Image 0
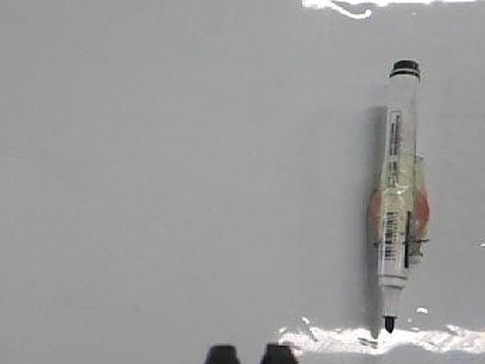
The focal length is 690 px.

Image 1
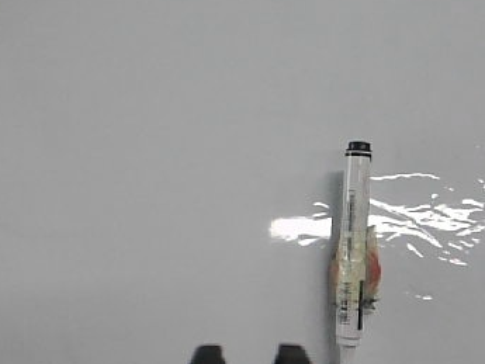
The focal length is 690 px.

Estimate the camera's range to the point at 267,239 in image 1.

Depth: 414 millimeters.

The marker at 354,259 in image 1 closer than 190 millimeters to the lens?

no

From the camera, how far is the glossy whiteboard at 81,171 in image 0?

Close to 363 millimeters.

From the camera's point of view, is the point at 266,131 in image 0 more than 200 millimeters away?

yes

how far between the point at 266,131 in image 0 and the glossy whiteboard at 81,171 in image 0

Estimated: 99 millimeters.

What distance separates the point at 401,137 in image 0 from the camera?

About 343 millimeters.

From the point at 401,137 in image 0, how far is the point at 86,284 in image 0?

About 172 millimeters.

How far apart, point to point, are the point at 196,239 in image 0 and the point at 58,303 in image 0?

approx 74 millimeters

